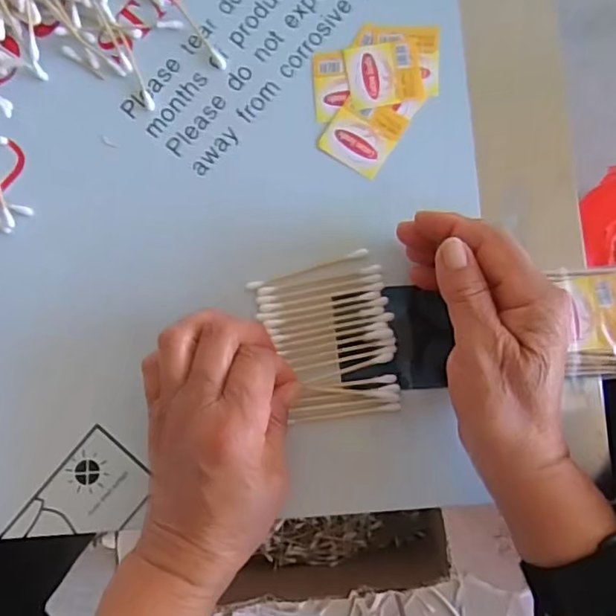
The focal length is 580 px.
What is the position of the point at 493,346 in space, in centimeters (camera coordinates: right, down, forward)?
(8.1, 1.7, 25.3)

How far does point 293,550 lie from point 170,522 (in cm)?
48.2

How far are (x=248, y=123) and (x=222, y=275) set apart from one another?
9.4 cm

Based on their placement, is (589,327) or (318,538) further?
(318,538)

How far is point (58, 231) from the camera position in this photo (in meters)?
0.346

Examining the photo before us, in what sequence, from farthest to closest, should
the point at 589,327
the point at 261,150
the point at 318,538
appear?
the point at 318,538 > the point at 261,150 > the point at 589,327

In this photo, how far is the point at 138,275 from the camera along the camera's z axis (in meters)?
0.344

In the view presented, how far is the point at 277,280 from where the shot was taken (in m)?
0.335

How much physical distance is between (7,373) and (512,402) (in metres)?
0.279

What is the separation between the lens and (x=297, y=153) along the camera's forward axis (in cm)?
34.5

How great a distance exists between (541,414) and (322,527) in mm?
512

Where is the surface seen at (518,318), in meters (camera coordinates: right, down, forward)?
(0.094, 0.005, 0.257)

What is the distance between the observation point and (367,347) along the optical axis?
33.0 cm

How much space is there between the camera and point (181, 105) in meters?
0.350

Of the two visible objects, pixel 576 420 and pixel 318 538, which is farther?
pixel 318 538

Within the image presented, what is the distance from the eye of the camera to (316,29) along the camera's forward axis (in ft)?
1.158

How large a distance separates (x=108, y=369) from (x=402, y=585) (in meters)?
0.412

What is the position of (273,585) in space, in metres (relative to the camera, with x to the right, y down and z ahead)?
(-0.038, 0.305, 0.635)

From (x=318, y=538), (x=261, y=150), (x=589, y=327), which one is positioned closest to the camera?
(x=589, y=327)

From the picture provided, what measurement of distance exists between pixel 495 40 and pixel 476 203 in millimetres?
101

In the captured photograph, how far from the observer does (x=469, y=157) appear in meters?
0.339

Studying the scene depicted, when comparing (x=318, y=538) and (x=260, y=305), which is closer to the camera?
(x=260, y=305)

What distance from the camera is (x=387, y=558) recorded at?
688 millimetres
